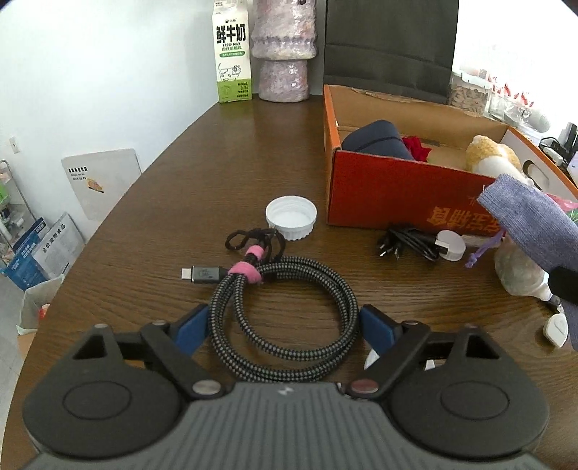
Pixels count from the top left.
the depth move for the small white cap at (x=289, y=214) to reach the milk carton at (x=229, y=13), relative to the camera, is farther
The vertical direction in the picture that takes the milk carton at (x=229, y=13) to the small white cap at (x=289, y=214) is down.
